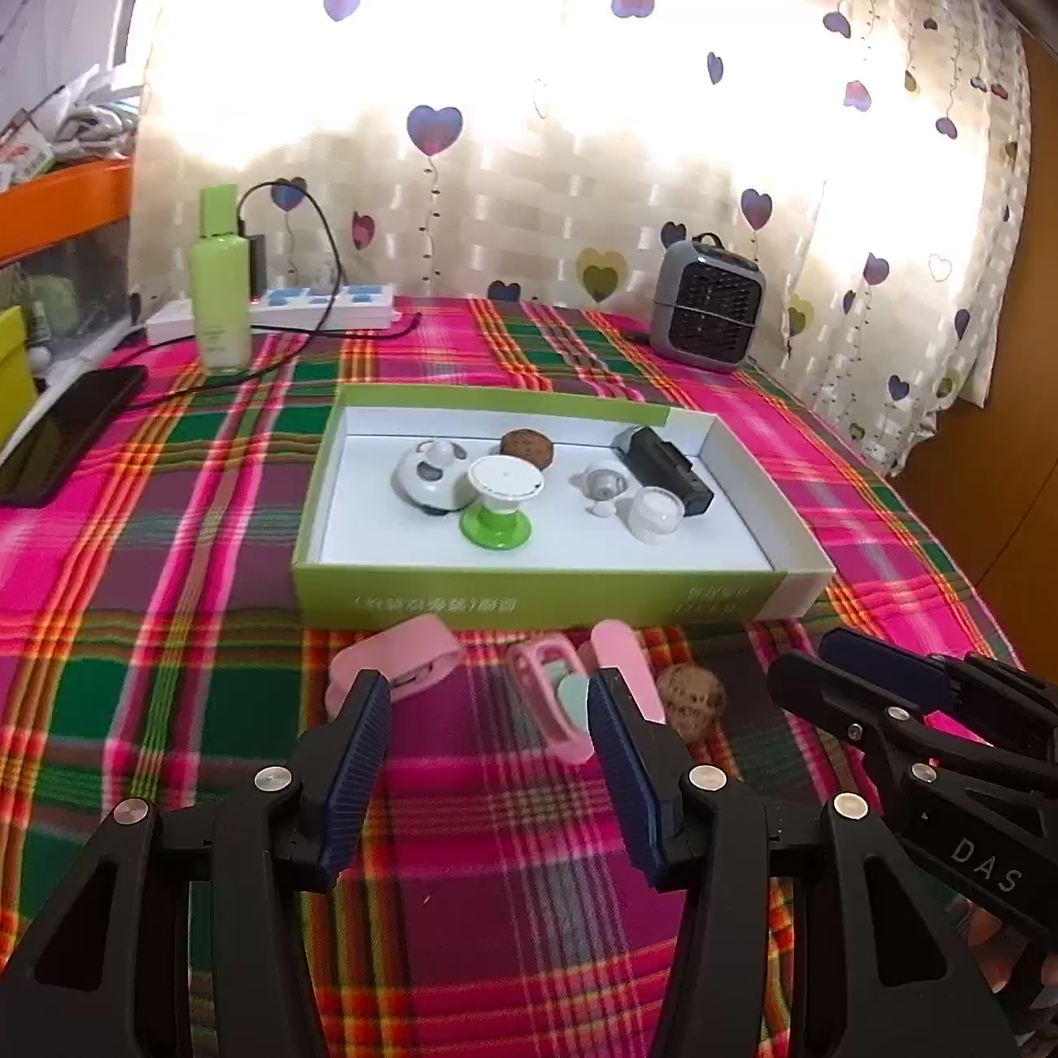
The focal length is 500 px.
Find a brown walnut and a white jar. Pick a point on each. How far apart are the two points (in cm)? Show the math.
Brown walnut: pixel (527, 446), depth ~ 25.8 cm
White jar: pixel (653, 513), depth ~ 23.9 cm
Difference in the image plane ~ 7.1 cm
Depth difference = 25.8 - 23.9 = 1.9 cm
Total distance = sqrt(difference in the image plane**2 + depth difference**2) = sqrt(7.1**2 + 1.9**2) = 7.3 cm
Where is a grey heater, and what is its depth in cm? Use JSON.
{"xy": [709, 310], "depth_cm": 42.4}
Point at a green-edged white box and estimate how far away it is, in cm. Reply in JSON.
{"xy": [538, 601], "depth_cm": 18.4}
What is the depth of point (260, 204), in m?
0.442
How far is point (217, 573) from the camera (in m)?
0.199
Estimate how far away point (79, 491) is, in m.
0.223
